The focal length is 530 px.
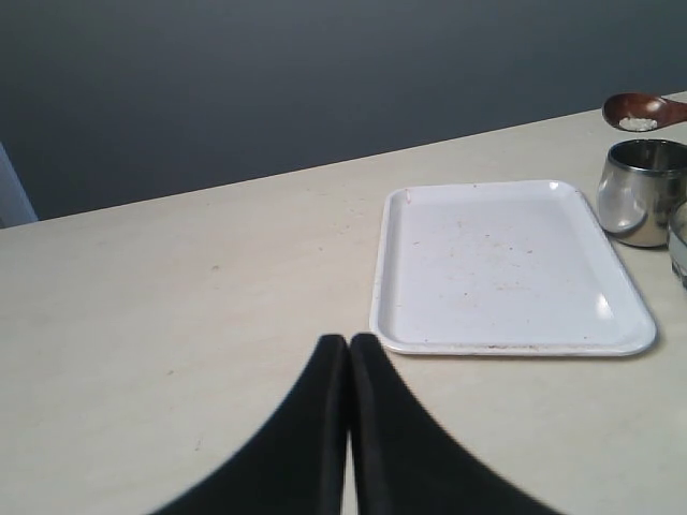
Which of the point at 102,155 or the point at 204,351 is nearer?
the point at 204,351

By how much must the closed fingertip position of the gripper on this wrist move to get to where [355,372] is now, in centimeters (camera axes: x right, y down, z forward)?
(0.1, -0.6, -2.3)

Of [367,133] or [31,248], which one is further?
[367,133]

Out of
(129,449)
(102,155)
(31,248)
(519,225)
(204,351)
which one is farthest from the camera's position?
(102,155)

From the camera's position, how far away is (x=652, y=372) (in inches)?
13.97

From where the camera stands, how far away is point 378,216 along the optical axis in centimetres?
58.4

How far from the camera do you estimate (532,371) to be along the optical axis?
0.366 m

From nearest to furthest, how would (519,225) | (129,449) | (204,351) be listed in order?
(129,449) < (204,351) < (519,225)

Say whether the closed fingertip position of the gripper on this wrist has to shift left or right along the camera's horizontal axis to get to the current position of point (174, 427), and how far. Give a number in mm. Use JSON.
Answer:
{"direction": "left", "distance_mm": 116}

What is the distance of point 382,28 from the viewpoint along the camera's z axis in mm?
856

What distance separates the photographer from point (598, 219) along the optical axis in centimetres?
51.4

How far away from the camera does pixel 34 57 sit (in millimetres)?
789

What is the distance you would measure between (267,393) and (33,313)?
0.889 ft

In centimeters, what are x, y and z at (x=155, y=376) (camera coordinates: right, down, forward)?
(-14.3, 11.0, 40.9)

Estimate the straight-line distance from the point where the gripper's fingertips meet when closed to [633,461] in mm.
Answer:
263

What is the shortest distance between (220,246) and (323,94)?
0.417 metres

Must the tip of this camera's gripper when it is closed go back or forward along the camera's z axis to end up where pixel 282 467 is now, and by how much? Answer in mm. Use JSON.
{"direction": "back", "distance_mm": 52}

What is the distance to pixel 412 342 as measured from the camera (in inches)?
15.81

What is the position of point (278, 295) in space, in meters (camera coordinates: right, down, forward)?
(-0.057, 0.056, 0.480)

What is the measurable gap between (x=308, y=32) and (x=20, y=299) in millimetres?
559

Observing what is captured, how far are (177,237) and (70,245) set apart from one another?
12.8 centimetres

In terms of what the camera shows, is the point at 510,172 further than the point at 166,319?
Yes

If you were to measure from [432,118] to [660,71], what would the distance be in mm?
427

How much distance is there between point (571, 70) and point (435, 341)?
0.749m

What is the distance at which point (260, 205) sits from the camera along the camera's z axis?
641 millimetres

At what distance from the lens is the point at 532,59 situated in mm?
929

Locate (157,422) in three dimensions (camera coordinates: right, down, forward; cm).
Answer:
(-12.8, 13.1, 37.0)
